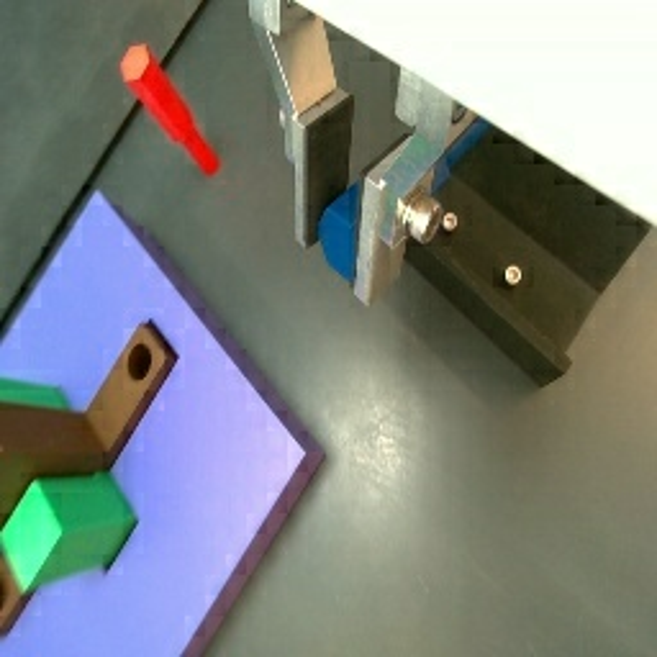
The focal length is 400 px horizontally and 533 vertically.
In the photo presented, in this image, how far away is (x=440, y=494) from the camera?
264 millimetres

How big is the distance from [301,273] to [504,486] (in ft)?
0.597

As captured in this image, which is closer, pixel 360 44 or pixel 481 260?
pixel 481 260

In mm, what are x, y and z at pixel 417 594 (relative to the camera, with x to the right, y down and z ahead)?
(62, 127, 258)

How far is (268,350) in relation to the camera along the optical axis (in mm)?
313

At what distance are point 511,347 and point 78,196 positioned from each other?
401mm

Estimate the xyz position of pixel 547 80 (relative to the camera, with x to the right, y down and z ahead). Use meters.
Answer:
(0.035, -0.029, 0.062)

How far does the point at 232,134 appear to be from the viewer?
357 mm

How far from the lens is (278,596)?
0.279 m

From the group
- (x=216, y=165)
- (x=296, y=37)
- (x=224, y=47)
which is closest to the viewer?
(x=296, y=37)

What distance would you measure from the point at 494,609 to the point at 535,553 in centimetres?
3.6

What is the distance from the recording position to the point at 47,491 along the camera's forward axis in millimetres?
218

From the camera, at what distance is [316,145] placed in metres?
0.135

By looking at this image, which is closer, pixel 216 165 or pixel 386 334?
pixel 386 334

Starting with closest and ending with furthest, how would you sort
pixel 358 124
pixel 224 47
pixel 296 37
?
1. pixel 296 37
2. pixel 358 124
3. pixel 224 47

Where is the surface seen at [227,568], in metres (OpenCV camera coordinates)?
(-0.056, 0.106, 0.237)

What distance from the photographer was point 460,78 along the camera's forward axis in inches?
2.86

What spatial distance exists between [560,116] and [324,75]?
0.087 metres

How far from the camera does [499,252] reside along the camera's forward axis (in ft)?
0.901

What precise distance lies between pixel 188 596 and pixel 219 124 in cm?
28.9

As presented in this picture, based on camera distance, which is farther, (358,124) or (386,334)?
(358,124)

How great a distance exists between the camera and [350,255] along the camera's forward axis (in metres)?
0.145

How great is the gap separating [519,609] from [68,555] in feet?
0.867
